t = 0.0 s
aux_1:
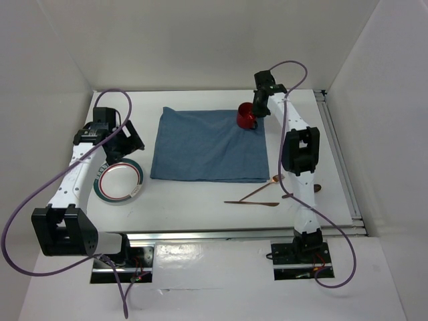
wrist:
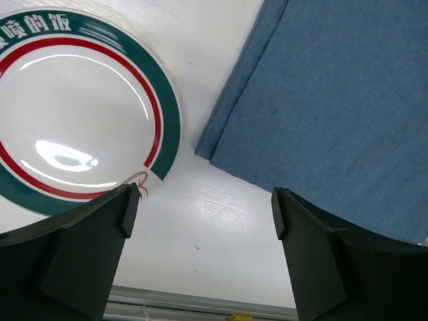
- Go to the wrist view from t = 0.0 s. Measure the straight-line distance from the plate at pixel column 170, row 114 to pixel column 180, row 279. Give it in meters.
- 0.24 m
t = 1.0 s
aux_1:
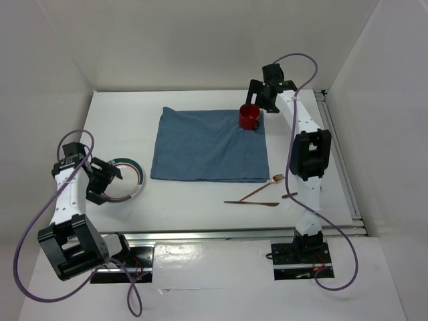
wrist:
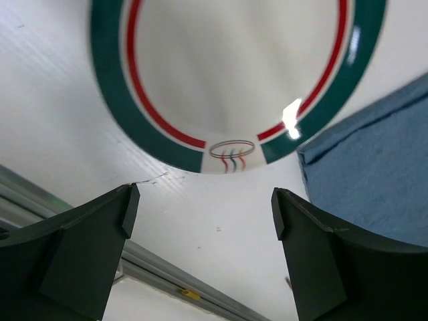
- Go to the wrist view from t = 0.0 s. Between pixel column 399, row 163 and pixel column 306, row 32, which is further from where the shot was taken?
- Pixel column 399, row 163
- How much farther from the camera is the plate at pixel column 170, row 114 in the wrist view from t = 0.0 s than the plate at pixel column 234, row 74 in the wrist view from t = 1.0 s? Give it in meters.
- 0.07 m
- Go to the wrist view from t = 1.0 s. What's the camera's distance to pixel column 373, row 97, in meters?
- 0.25 m
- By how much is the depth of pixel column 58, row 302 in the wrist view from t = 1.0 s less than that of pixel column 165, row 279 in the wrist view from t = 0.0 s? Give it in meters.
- 0.28 m
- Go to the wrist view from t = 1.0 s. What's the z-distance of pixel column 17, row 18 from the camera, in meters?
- 0.15 m
